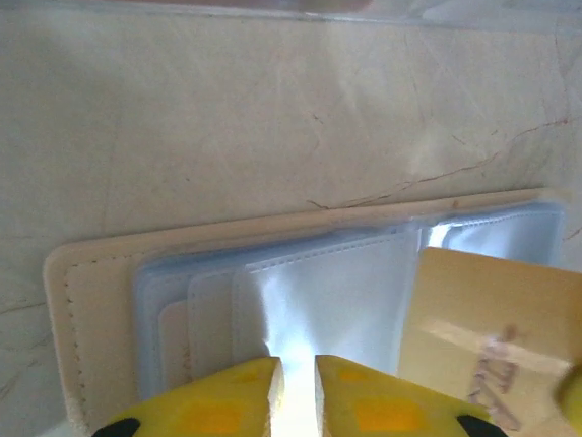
Q1. Quick one: point (261, 14) or point (428, 378), which is farther out from the camera?
A1. point (428, 378)

Q2. What's the camera's distance to the yellowish-tan card at (501, 326) (centimetres)? Leave out the unit.
A2. 9.7

Q3. Hey, which is nearer the camera, point (579, 186) or point (459, 282)?
A3. point (459, 282)

